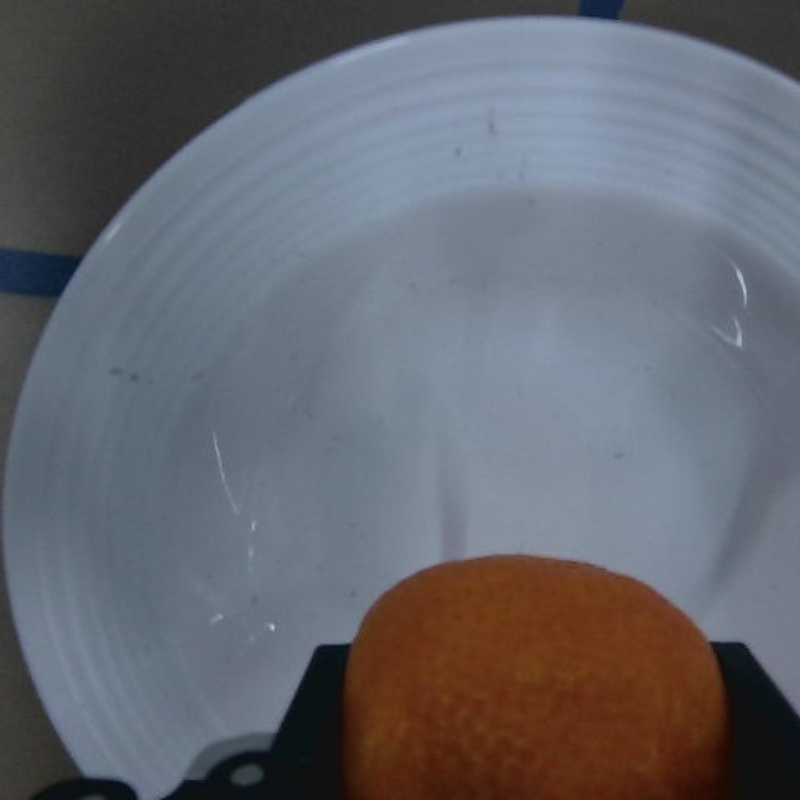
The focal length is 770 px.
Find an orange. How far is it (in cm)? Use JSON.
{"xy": [510, 675], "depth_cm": 12.8}
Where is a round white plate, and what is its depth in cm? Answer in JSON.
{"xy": [557, 287], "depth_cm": 15.9}
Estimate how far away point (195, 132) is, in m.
0.16
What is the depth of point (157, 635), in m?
0.17
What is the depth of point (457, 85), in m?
0.13
